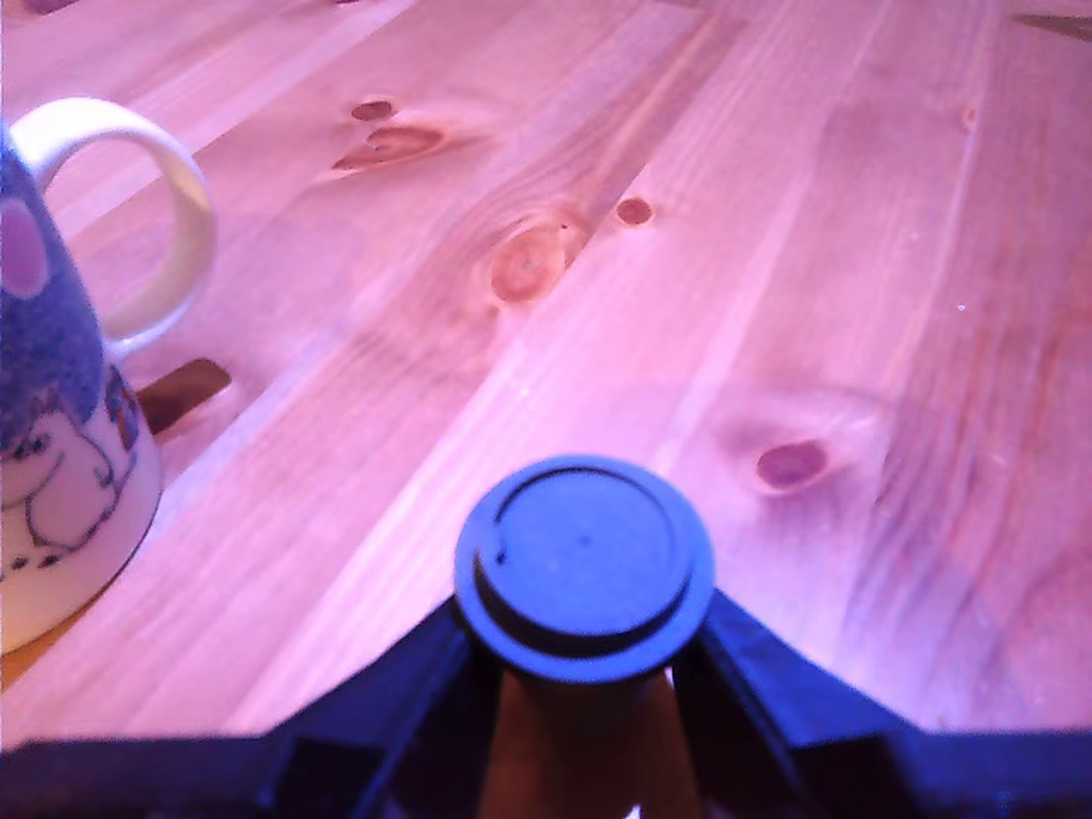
[request] Is pulling the mug to the right in the photo a way to move it away from the dark blue-looking tapered capsule @ <586, 572>?
[reply] no
[request] Which way would a fan aimed from the mug at the dark blue-looking tapered capsule @ <586, 572> push the air, right or left as seen by the camera?
[reply] right
